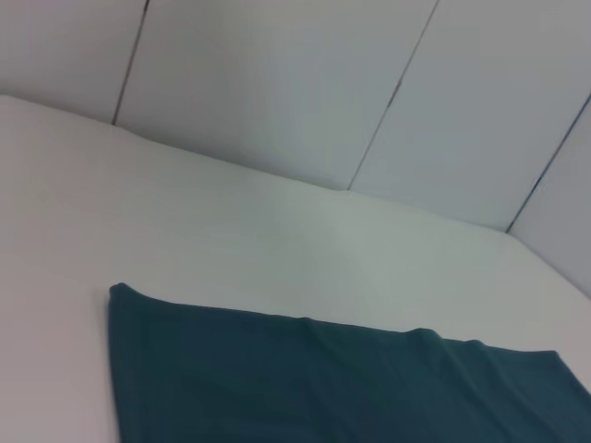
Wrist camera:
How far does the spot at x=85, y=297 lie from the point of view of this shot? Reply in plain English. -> Maybe 44.4 cm.
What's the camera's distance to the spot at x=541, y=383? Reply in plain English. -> It's about 61.6 cm away.
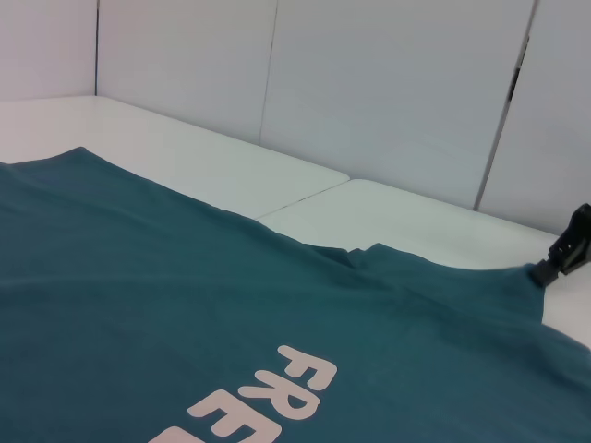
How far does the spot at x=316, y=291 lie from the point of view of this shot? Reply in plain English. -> Maybe 51.2 cm.
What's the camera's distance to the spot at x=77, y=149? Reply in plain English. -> It's about 78.4 cm away.
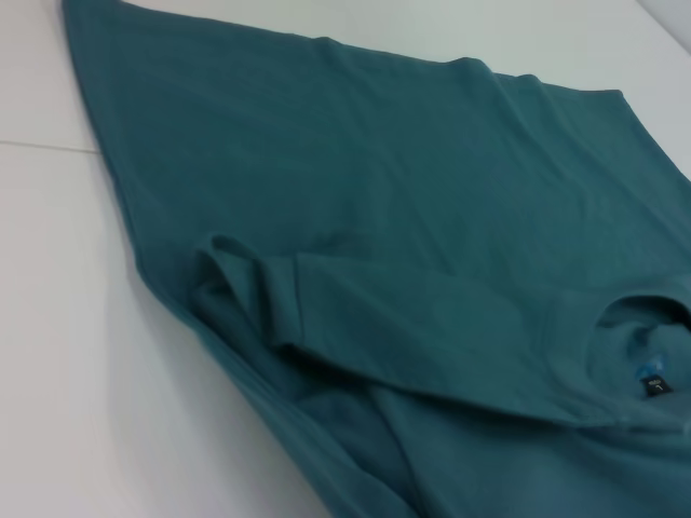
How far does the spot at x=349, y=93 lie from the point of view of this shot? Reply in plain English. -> Maybe 46.3 cm.
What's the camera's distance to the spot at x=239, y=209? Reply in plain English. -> It's about 33.8 cm away.
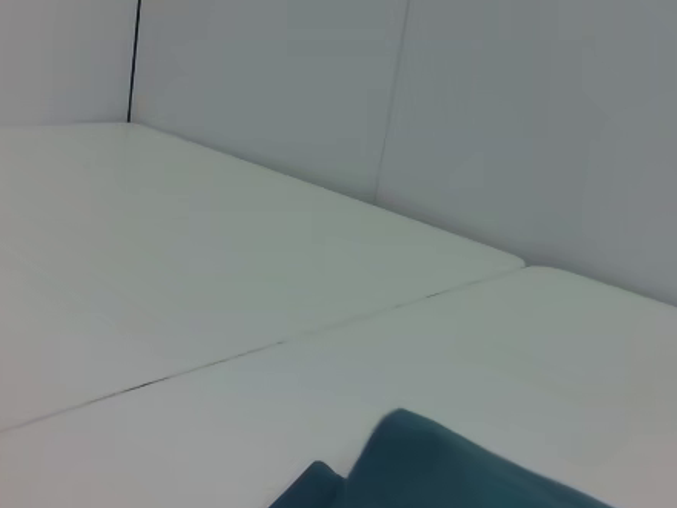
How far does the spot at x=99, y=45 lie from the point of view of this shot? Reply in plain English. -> Maybe 111.9 cm.
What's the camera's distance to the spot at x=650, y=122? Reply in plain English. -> It's about 80.6 cm away.
